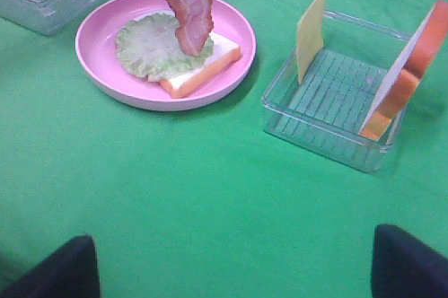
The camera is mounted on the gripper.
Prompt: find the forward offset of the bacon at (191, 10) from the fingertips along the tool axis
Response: About 37.2 cm

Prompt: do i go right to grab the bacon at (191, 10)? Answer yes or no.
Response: No

